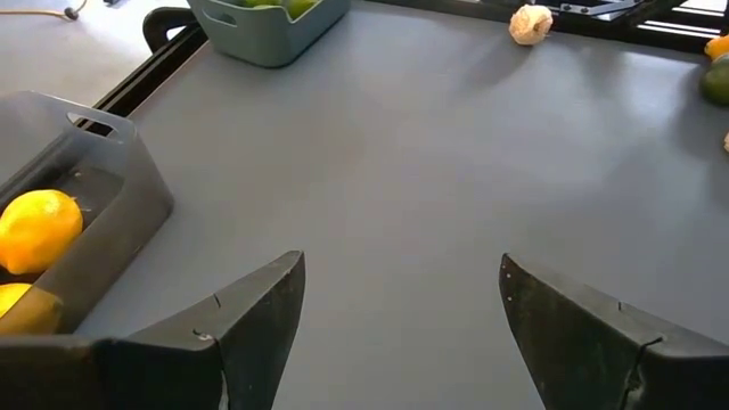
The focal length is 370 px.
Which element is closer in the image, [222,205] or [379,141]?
[222,205]

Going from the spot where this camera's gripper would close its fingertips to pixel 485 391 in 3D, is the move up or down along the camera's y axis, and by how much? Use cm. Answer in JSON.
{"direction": "down", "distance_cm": 9.8}

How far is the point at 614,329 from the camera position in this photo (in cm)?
6.3

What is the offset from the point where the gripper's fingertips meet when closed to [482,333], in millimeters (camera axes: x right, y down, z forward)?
(70, 68, 148)

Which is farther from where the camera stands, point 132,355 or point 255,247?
point 255,247

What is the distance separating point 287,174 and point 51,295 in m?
0.193

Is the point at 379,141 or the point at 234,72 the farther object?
the point at 234,72

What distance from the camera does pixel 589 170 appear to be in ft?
1.105

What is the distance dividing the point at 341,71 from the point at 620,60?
1.074ft

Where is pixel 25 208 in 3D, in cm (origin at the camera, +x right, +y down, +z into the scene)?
(-25.6, 0.0, 27.3)

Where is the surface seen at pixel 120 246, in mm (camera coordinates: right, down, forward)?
(-192, 29, 284)

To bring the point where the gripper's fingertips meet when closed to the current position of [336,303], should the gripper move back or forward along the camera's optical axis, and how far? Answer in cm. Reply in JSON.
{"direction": "forward", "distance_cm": 16.5}

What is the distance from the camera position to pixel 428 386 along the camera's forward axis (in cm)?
24.0

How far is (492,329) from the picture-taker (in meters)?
0.259

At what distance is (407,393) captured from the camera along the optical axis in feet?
0.780

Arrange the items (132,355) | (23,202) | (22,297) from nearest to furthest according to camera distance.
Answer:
(132,355), (22,297), (23,202)

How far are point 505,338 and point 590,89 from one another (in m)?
0.304

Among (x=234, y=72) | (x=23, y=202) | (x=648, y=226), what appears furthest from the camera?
(x=234, y=72)

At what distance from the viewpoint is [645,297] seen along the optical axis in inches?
10.55

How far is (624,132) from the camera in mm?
362

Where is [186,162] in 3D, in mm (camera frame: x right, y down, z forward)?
(-178, -46, 361)

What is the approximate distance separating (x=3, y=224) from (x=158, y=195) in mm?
101

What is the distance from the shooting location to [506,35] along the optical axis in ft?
1.523

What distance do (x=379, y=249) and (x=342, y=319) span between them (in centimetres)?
6.3

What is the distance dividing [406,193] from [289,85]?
19.9 centimetres

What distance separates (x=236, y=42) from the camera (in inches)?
16.47

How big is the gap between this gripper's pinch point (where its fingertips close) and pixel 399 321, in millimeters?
167
